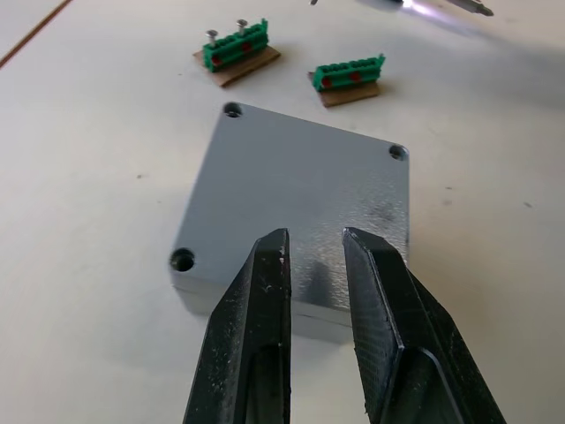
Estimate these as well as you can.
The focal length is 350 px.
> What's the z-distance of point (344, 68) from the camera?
22.7cm
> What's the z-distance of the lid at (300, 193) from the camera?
12.8cm
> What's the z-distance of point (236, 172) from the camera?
12.8cm
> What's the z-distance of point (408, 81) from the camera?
25.3cm
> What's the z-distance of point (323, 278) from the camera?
11.3cm
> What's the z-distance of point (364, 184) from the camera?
13.4cm
